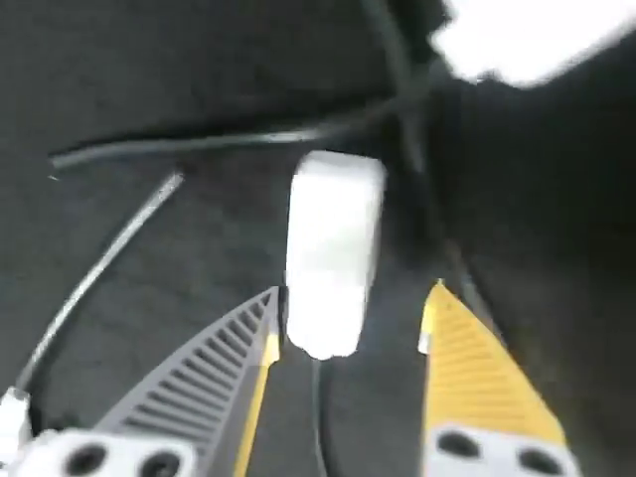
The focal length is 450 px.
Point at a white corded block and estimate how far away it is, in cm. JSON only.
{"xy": [336, 188], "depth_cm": 11.4}
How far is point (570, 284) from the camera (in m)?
0.13
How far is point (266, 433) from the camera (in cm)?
18.0
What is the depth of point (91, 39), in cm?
14.6
